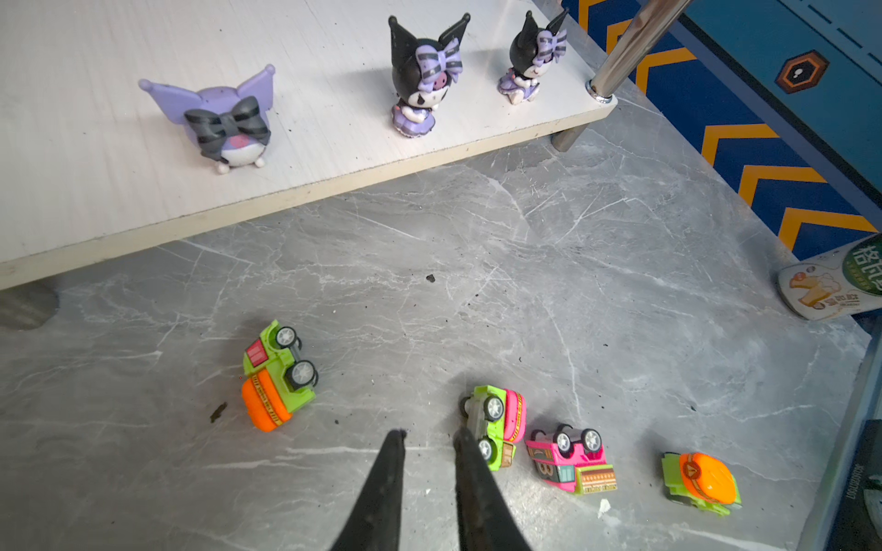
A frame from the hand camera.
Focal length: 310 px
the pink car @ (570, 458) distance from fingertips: 14.7 cm
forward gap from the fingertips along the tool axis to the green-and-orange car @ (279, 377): 6.8 cm
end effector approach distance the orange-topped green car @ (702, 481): 6.2 cm
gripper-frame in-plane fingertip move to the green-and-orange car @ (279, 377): left 8.2 cm, then down 3.9 cm
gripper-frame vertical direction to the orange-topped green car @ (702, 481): down
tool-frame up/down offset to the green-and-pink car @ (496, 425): down 7.9 cm
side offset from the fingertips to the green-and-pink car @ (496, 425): right 4.3 cm
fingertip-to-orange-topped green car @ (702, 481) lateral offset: right 18.4 cm
